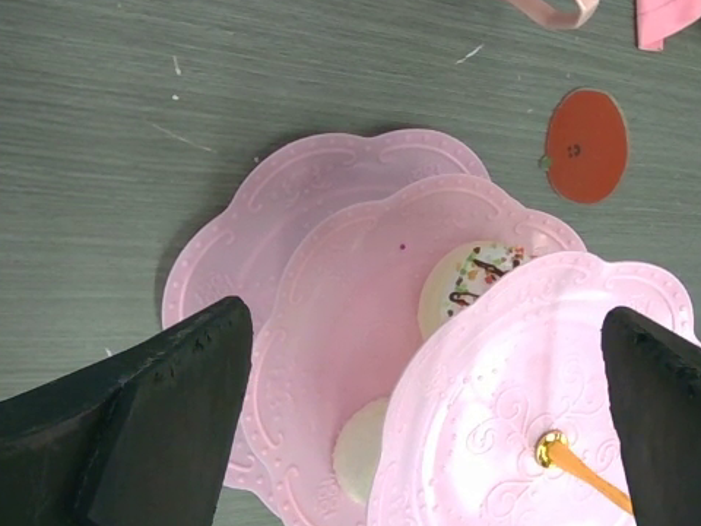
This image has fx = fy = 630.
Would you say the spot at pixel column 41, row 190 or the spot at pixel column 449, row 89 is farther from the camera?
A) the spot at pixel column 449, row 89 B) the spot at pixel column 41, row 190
A
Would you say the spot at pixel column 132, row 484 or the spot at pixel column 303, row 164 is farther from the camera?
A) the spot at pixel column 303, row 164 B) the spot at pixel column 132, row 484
A
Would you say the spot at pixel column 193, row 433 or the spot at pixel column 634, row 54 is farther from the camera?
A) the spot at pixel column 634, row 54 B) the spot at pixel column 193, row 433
A
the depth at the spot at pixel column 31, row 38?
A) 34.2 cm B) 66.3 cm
A
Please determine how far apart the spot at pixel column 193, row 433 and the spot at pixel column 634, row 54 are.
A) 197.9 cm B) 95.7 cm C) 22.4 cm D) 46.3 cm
D
